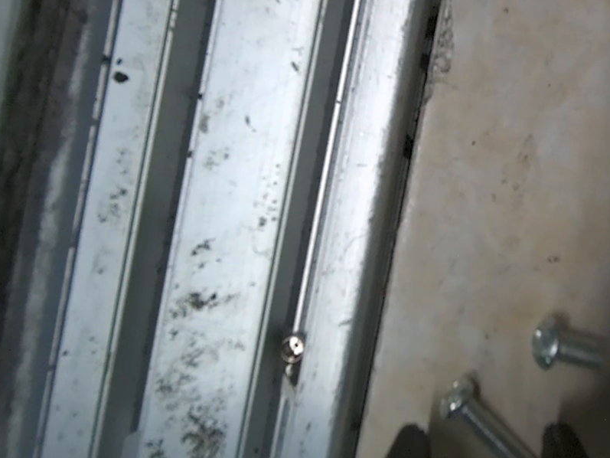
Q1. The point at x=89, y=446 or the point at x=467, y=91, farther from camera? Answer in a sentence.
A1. The point at x=89, y=446 is the farther one.

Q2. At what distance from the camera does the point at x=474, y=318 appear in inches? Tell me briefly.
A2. 4.0 inches, roughly.

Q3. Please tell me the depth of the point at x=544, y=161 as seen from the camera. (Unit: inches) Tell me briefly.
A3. Depth: 3.7 inches.

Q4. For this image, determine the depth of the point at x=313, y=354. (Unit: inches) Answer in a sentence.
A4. I'd say 4.5 inches.

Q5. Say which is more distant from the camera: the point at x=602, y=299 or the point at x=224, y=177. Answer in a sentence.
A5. The farther one is the point at x=224, y=177.

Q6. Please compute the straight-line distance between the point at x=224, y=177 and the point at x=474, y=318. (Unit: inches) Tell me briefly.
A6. Roughly 2.3 inches.

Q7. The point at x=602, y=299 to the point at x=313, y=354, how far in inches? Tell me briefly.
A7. Roughly 2.4 inches in a straight line.

